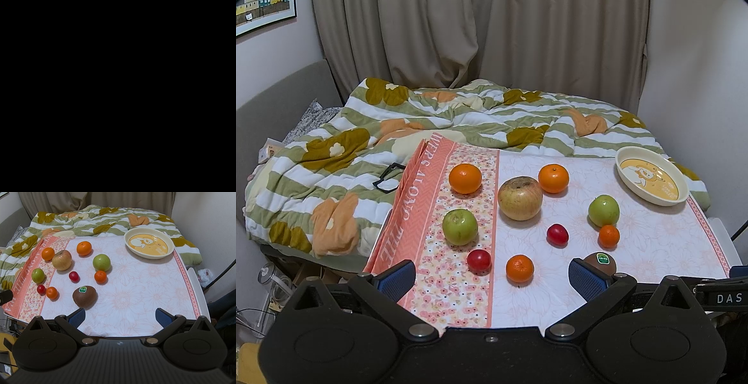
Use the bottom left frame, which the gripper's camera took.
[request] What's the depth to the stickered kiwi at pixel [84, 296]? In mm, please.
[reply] 258 millimetres.
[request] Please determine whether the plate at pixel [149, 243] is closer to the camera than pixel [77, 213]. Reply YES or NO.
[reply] YES.
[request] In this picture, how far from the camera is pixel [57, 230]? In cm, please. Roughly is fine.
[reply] 84 centimetres.
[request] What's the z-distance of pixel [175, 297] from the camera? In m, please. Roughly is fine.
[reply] 0.29 metres.
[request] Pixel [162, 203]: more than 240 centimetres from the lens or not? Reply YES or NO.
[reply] NO.
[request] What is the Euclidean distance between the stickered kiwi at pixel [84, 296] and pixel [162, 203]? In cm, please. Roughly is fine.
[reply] 160 centimetres.
